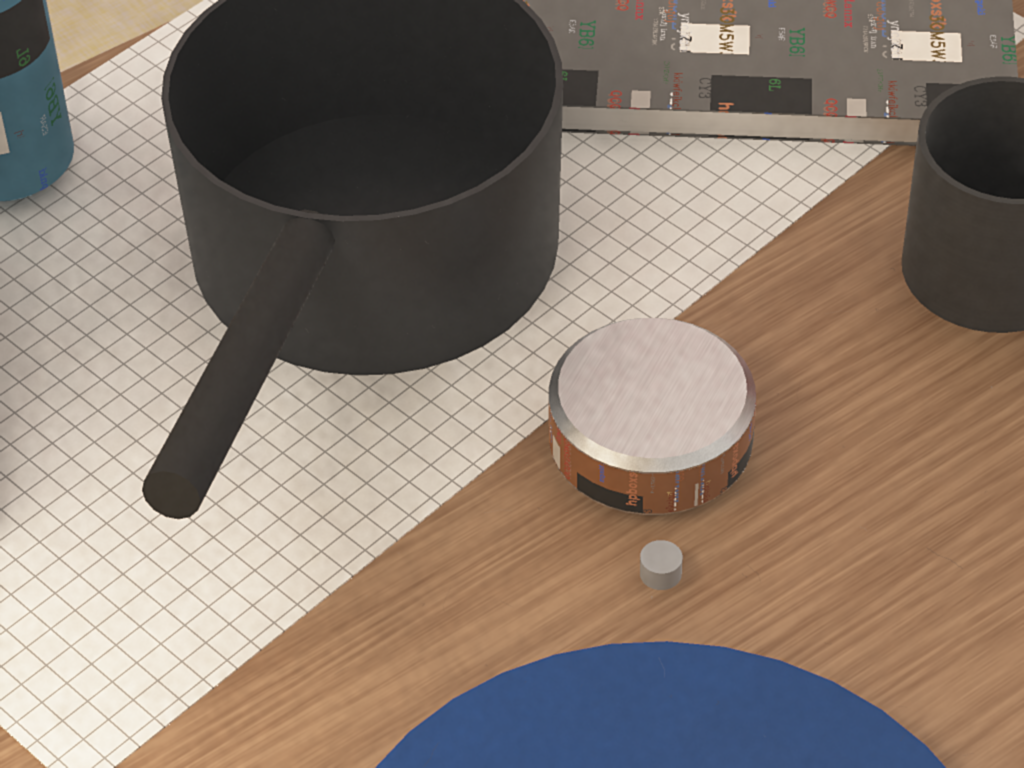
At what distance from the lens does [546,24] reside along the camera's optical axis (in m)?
1.256

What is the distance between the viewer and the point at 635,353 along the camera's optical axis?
1.088 metres

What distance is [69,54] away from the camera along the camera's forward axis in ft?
8.652

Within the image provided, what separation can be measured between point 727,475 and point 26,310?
0.322 m

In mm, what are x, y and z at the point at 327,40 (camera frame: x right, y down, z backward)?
(-84, -156, -1200)

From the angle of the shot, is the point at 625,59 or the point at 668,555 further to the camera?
the point at 625,59

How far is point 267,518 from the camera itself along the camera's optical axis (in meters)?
1.078

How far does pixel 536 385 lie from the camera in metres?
1.124

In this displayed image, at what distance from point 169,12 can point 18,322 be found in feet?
5.144

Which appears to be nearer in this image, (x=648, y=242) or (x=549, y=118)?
(x=549, y=118)

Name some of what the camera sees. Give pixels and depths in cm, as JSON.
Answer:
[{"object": "pot", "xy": [355, 150], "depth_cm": 121.9}, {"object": "can", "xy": [651, 416], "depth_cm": 106.5}]

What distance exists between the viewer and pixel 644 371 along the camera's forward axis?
42.57 inches

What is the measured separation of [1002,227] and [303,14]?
0.327m

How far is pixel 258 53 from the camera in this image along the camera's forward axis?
1.185 m

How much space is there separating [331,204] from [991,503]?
12.94 inches

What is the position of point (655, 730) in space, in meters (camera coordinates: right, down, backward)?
(0.054, 0.131, -0.994)

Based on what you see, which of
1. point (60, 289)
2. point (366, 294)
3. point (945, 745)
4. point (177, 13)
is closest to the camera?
point (945, 745)

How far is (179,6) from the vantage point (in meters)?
2.684
